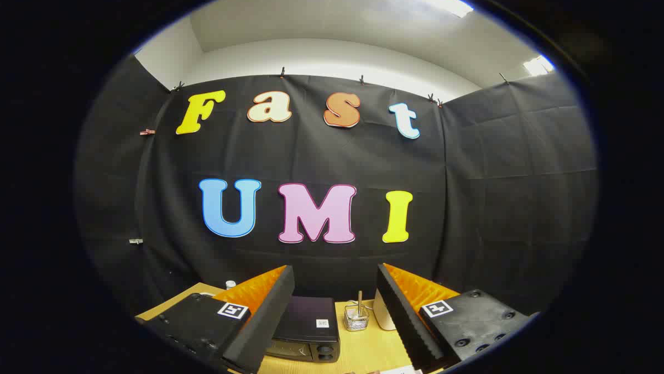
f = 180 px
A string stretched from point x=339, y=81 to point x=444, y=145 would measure 805 mm.
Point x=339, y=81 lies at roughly 917 mm from the camera.
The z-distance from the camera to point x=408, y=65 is 1033 mm.
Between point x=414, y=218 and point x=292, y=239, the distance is 637 mm.
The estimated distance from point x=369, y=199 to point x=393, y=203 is 139 mm.
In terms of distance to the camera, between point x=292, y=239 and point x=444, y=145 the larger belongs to point x=444, y=145.
